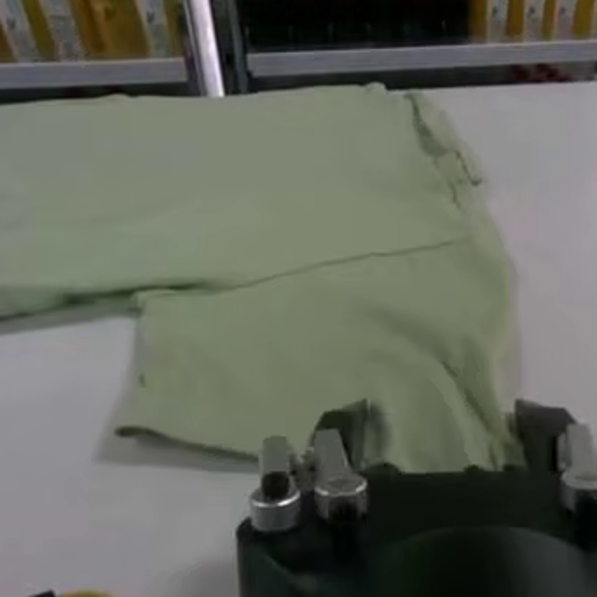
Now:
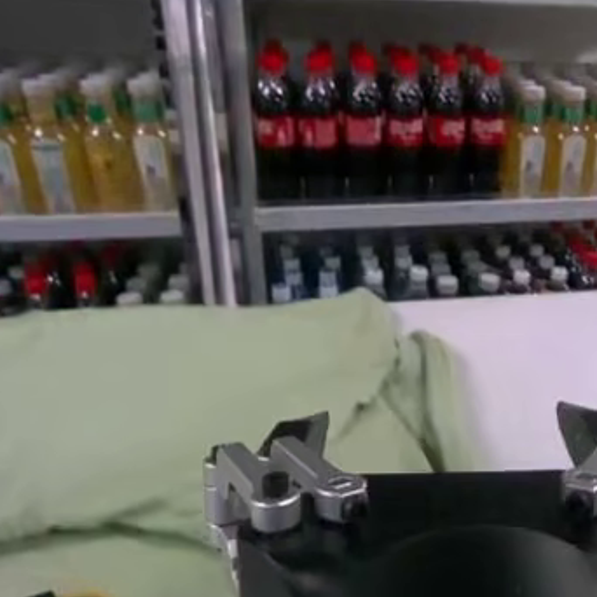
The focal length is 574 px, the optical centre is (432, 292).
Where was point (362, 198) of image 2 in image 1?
[344, 44]
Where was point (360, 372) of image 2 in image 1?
[362, 121]
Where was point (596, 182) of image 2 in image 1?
[555, 27]
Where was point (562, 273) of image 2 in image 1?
hidden
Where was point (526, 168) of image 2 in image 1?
[492, 13]
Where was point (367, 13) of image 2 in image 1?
out of view
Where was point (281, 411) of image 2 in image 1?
[310, 138]
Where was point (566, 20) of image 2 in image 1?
out of view
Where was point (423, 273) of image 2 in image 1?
hidden
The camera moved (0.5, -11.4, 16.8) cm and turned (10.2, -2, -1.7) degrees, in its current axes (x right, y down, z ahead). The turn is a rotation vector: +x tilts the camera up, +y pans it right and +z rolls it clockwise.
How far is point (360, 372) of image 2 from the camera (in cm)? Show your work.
Match in image 1: (362, 121)
Lens distortion: small
With the camera's turn undone = (362, 121) rotated by (-10.2, 2, 1.7) degrees = (388, 227)
Parallax in y = 227 - 372 = -145 px
Pixels from centre = 227 - 292 = -65 px
Depth = (focal length * move down - pixels from centre * move ahead) / parallax = (574 * (-11.4) - (-65) * 16.8) / (-145) = (-6543.6 - (-1092)) / (-145) = -5451.6 / (-145) = 37.6 cm
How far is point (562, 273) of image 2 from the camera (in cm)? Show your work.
Match in image 1: hidden, so can't triangulate
Depth by eye ~ 109.0 cm
